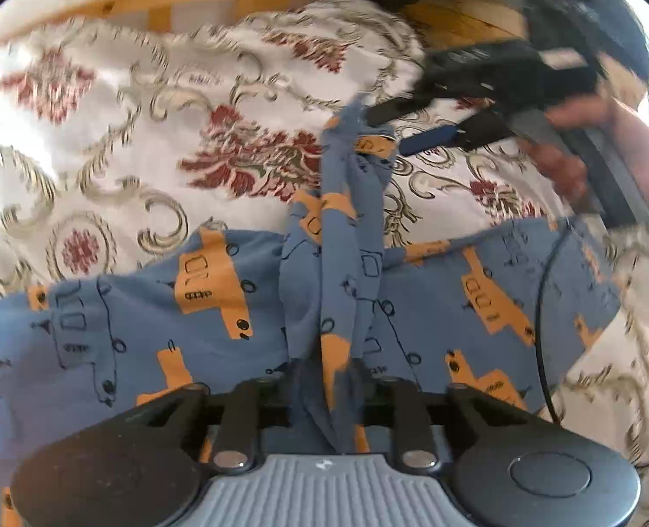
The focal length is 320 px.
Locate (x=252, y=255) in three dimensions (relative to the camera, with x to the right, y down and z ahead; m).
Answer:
(-0.048, -0.006, 0.211)

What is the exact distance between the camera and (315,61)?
396 millimetres

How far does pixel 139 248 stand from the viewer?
0.703ft

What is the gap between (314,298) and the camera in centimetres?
17.2

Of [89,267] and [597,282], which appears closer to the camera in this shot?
[89,267]

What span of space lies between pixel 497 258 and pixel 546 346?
0.089m

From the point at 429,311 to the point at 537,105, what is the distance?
0.158 metres

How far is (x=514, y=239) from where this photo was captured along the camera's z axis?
10.73 inches

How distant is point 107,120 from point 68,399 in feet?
0.946

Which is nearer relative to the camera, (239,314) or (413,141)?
(239,314)

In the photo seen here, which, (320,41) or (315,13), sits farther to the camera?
(315,13)

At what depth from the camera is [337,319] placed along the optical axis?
160 mm

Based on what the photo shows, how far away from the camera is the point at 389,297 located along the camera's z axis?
0.695ft

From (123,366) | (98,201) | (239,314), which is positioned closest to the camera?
(123,366)

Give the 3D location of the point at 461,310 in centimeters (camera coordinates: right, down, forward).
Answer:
(9.9, 3.3, 21.5)

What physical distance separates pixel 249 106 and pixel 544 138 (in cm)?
31.5

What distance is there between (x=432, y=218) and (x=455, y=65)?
0.509 ft

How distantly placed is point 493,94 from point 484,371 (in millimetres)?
178

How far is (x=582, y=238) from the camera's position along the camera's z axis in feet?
0.948

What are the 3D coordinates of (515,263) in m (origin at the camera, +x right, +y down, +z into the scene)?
(0.173, -0.003, 0.254)

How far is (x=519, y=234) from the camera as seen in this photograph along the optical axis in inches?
10.96

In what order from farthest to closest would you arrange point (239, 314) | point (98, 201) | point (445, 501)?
point (98, 201), point (239, 314), point (445, 501)

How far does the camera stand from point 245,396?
0.083 meters
